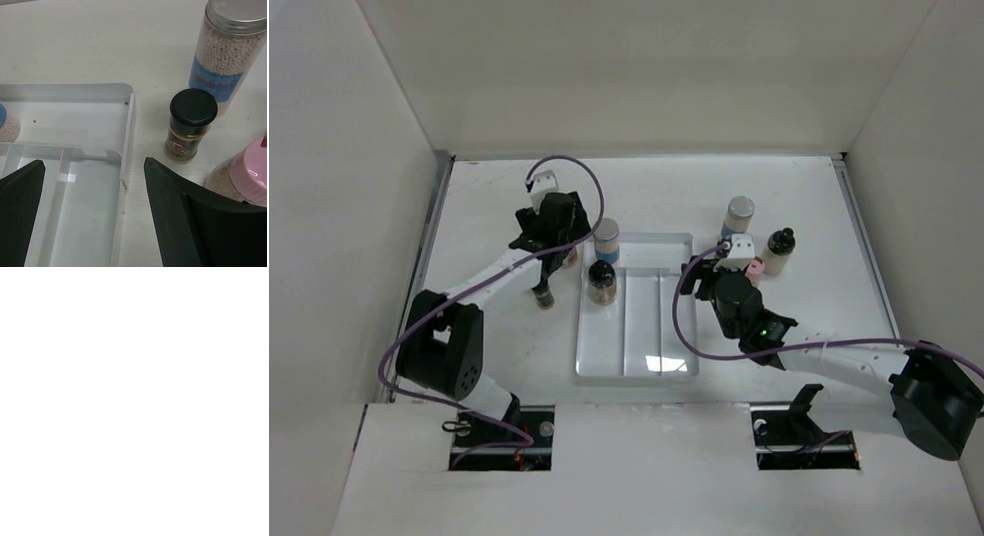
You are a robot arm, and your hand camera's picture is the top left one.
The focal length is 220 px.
How much lateral travel brings the tool tip in line with the pink-capped jar seen at (258,170) in centimetres?
12.1 centimeters right
How far should the hand move laterally to line up with the small black-capped bottle seen at (190,125) in centimetres?
8.4 centimeters right
Is the tall blue-labelled bottle seen at (225,50) leftwards compared to the claw?
No
Along the gripper's pointing direction, how far is the fingertip plane from the tall blue-labelled bottle seen at (225,50) in centimetres?
Approx. 10.6 centimeters
I need the approach-axis distance from the fingertips to the small black-capped bottle seen at (190,125). Report lengths in centimetres.
Approx. 4.8 centimeters
